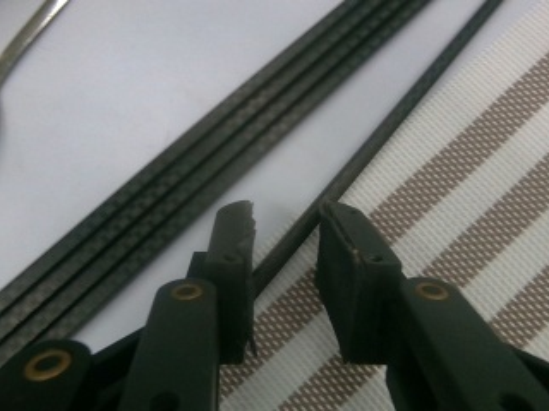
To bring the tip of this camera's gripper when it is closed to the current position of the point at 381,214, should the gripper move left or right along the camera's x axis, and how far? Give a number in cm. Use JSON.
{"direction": "right", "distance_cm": 3.1}

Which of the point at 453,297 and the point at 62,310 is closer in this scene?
the point at 453,297

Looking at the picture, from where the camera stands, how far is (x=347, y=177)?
0.118m

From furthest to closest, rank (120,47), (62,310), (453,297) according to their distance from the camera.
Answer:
(120,47) → (62,310) → (453,297)

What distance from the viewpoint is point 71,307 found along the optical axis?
0.106 metres

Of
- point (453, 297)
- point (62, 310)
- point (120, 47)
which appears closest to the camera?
point (453, 297)

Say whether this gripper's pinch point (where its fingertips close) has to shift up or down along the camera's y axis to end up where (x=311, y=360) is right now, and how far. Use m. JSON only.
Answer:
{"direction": "down", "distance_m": 0.038}

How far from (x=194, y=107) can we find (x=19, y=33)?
6.9 centimetres

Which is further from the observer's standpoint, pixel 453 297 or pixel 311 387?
pixel 311 387

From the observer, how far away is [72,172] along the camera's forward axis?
0.383ft

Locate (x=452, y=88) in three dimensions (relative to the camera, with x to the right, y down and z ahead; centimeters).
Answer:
(5.8, -3.8, 12.5)

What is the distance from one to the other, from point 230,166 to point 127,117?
40 mm

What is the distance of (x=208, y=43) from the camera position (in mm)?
126

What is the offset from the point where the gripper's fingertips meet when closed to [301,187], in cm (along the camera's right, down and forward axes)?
(0.6, -1.2, 0.5)

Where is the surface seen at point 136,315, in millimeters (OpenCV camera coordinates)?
(-41, 33, 109)

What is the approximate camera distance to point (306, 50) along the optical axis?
12.3 centimetres

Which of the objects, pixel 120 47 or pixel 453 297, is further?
pixel 120 47

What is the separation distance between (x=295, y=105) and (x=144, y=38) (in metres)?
0.058

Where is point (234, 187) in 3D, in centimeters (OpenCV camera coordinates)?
(-1.3, -0.6, 11.7)

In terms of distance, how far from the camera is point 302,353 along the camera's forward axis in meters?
0.109

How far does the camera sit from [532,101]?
4.91 inches

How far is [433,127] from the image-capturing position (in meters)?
0.122

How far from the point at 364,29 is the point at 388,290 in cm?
9.2

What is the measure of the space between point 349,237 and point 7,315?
10.1 cm

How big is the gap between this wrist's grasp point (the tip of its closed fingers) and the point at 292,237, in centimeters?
0.5

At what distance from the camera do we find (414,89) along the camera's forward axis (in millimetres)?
124
